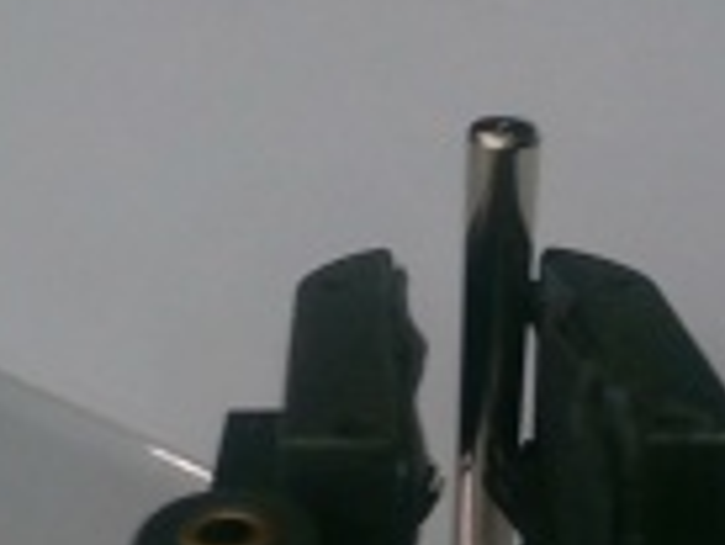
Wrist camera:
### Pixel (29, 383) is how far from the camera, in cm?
Maybe 18.5 cm.

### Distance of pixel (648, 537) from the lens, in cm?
Approximately 7.4 cm.

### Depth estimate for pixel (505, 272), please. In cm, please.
Roughly 9.1 cm.

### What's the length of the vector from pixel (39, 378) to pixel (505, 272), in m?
Close to 0.115 m.

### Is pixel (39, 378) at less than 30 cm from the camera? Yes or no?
Yes.

